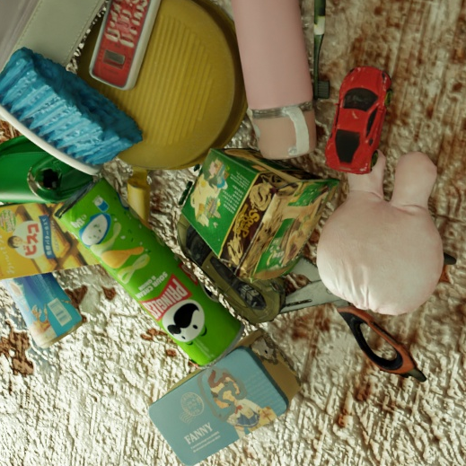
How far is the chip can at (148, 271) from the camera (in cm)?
90.4
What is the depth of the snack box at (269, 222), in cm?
84.2
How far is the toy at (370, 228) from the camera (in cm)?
79.7
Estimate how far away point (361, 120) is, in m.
0.78
